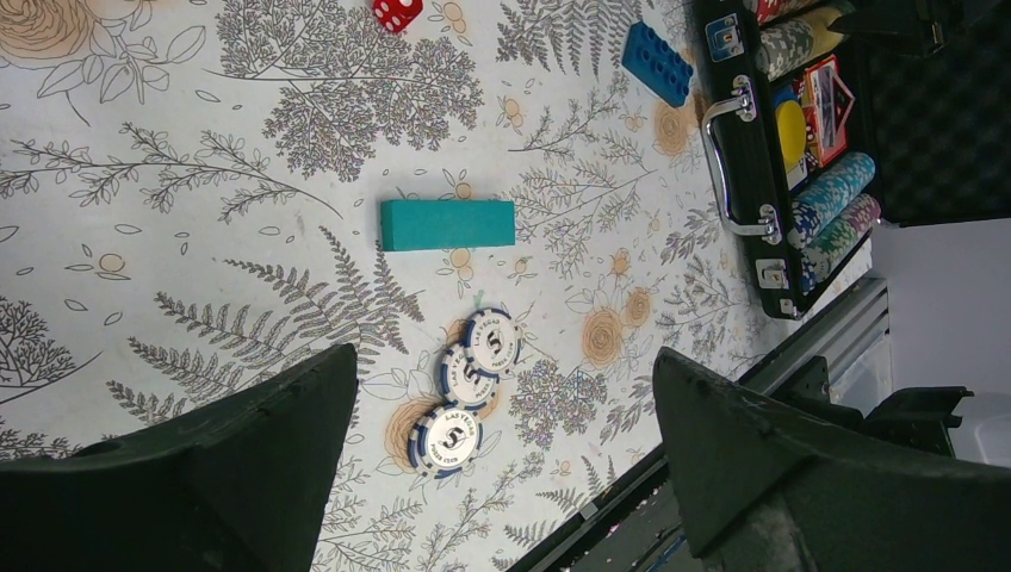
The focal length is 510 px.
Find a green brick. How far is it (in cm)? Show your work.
Pixel: (426, 225)
Edges: (447, 200), (447, 248)
Apparent span = 248 - 200 = 48 px
True span ≈ 2.5 cm
Depth = focal length × true span / apparent span = 510 × 2.5 / 48 = 26.6 cm
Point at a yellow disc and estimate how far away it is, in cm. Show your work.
Pixel: (791, 122)
Edges: (788, 102), (796, 162)
Apparent span = √((796 - 788)² + (162 - 102)²) = 61 px
True span ≈ 5.0 cm
Depth = focal length × true span / apparent span = 510 × 5.0 / 61 = 41.8 cm
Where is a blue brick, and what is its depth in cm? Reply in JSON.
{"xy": [651, 60], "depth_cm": 35.9}
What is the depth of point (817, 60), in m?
0.47
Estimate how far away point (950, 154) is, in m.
0.50
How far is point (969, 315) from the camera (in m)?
0.63
